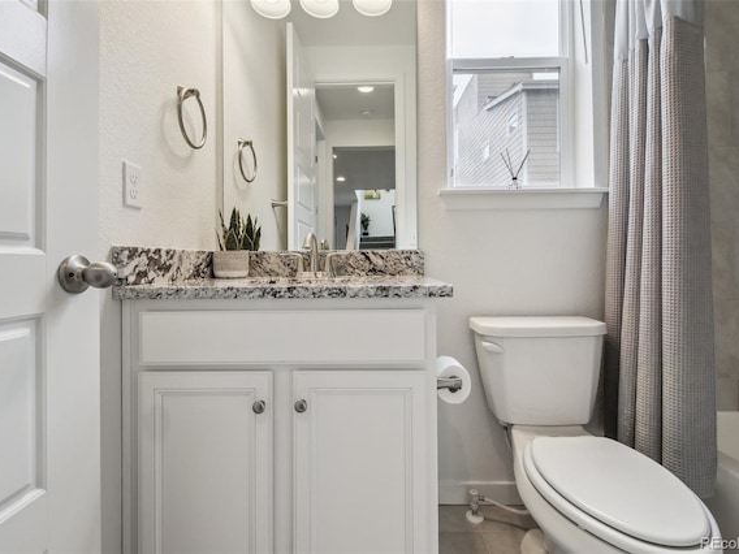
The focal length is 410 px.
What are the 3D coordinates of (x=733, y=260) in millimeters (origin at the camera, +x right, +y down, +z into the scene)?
(1390, -62, 1580)

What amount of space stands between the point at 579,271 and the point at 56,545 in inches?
65.7

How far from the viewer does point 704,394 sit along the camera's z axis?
114cm

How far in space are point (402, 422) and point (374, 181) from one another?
95cm

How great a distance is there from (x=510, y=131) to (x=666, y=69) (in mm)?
565

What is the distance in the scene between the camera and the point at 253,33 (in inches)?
64.6

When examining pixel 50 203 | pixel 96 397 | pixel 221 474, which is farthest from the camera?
pixel 221 474

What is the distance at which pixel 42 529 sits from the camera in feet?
1.93

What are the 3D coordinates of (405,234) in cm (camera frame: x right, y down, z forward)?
(14, -16, 159)

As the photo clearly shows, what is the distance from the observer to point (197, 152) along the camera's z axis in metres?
1.47

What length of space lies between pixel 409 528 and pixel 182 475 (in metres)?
0.56

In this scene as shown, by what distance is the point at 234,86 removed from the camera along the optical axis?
64.7 inches

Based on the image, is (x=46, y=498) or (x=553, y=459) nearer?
(x=46, y=498)

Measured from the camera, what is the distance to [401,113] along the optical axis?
160cm

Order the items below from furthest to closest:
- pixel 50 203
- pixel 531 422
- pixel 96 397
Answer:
1. pixel 531 422
2. pixel 96 397
3. pixel 50 203

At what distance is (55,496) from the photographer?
24.1 inches

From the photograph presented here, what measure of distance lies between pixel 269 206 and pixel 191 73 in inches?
20.5

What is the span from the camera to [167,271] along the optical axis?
122cm

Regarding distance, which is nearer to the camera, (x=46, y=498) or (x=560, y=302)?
(x=46, y=498)

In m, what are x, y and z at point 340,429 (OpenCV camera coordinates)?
(-0.07, 0.37, 1.00)

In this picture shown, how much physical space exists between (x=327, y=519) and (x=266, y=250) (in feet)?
3.20

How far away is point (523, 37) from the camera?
169cm
